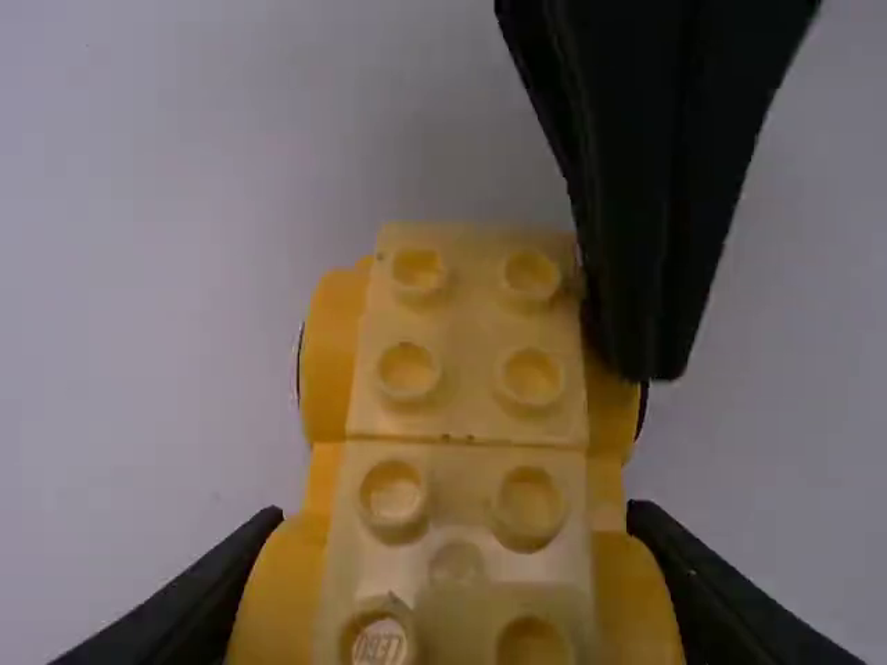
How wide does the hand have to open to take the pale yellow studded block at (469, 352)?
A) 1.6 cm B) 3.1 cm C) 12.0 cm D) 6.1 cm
B) 3.1 cm
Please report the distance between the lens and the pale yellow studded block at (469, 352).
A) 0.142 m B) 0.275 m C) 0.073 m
C) 0.073 m
